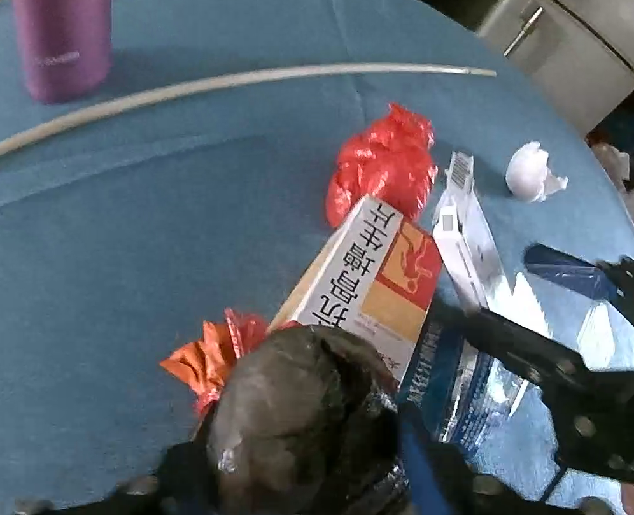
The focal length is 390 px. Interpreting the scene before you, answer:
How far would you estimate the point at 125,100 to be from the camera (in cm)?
20.4

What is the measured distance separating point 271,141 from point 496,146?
21.0cm

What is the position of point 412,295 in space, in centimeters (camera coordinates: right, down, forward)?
(3.6, 1.4, 14.4)

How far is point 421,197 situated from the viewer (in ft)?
0.628

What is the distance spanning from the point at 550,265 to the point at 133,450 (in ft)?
0.750

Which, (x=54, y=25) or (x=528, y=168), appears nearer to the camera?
(x=54, y=25)

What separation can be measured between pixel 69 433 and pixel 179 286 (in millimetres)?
79

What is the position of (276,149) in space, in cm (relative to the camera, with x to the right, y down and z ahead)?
(-2.3, -6.3, 22.0)

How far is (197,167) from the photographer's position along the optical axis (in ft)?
0.645

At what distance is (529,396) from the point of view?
19.8 cm

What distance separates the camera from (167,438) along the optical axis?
13.1 cm

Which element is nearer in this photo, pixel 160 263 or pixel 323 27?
pixel 160 263

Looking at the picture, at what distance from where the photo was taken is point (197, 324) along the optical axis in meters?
0.158

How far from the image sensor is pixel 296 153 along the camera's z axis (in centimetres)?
22.4

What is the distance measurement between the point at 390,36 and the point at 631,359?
39.7cm

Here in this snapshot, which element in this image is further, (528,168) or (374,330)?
(528,168)

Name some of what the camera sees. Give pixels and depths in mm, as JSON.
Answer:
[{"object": "crumpled black bag", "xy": [304, 434], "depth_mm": 79}]

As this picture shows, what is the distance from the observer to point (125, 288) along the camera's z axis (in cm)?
15.4
